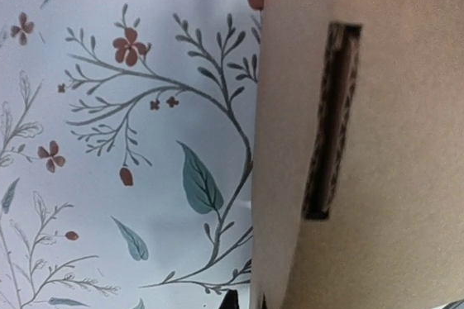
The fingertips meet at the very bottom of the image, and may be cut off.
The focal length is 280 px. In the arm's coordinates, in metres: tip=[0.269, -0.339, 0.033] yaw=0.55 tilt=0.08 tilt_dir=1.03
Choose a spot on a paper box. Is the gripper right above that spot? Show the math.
Paper box: pixel (387, 206)
Where the gripper would land: (247, 247)
Offset right in the image ≈ 0.022 m
Offset up in the image ≈ 0.058 m
Image right, in the arm's axes = (cos(yaw), sin(yaw)) = (cos(0.55), sin(0.55)) = (0.853, 0.523)
Image up, in the arm's axes = (-sin(yaw), cos(yaw)) = (-0.523, 0.853)
Move = offset right × image right + offset up × image up = 0.022 × (0.853, 0.523) + 0.058 × (-0.523, 0.853) = (-0.012, 0.061) m
Target = tip + move = (0.269, -0.339) + (-0.012, 0.061) = (0.257, -0.278) m
Distance to move = √((-0.012)² + 0.061²) = 0.062 m
Lined up (within 0.02 m)? 0.062 ≥ 0.02, so no
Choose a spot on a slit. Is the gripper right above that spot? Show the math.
Slit: pixel (339, 79)
Where the gripper would land: (247, 247)
Offset right in the image ≈ 0.009 m
Offset up in the image ≈ 0.080 m
Image right, in the arm's axes = (cos(yaw), sin(yaw)) = (cos(0.55), sin(0.55)) = (0.853, 0.523)
Image up, in the arm's axes = (-sin(yaw), cos(yaw)) = (-0.523, 0.853)
Move = offset right × image right + offset up × image up = 0.009 × (0.853, 0.523) + 0.080 × (-0.523, 0.853) = (-0.034, 0.073) m
Target = tip + move = (0.269, -0.339) + (-0.034, 0.073) = (0.235, -0.266) m
Distance to move = √((-0.034)² + 0.073²) = 0.081 m
Lined up (within 0.02 m)? 0.081 ≥ 0.02, so no
